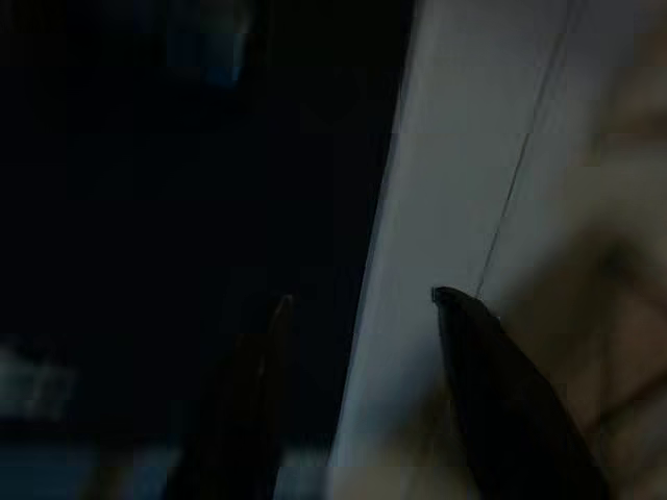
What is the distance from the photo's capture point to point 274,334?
0.272ft

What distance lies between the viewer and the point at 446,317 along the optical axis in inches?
3.88

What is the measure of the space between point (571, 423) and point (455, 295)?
0.118 ft

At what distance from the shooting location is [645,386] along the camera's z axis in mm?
804

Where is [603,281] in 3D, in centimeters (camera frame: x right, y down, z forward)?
(49.4, 6.7, 77.0)

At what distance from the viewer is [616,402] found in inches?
32.33

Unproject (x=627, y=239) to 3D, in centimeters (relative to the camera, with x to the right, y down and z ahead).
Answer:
(52.6, -1.1, 75.2)

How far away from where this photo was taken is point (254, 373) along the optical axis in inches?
2.95

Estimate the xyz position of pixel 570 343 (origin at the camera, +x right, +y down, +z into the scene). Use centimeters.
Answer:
(44.4, 18.3, 78.9)

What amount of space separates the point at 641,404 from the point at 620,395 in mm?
34

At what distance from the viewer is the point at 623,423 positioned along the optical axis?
2.636 feet

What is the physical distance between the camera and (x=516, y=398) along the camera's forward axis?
69 millimetres

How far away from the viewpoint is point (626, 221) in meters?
0.736

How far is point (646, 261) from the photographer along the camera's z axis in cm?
77.1
